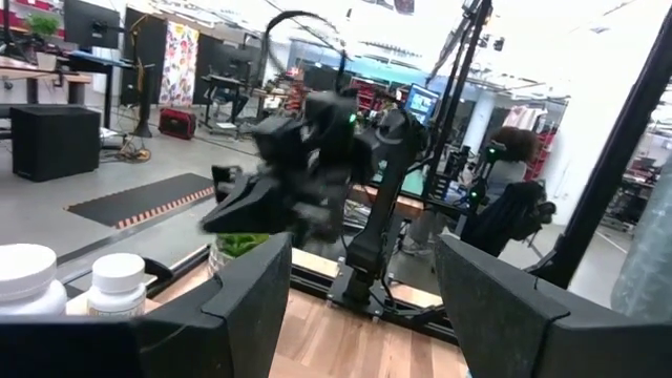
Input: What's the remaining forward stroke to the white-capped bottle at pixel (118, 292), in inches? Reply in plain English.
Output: In the pointing direction, the distance still to close between the jaws and the white-capped bottle at pixel (118, 292) is 6.8 inches.
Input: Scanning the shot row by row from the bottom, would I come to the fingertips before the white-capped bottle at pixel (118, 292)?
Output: No.
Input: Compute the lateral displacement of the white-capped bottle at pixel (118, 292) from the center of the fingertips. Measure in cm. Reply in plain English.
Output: Laterally, the white-capped bottle at pixel (118, 292) lies away from the gripper tips by 22.1 centimeters to the left.
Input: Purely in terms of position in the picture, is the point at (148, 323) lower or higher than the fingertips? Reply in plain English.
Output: The point at (148, 323) is lower in the picture.
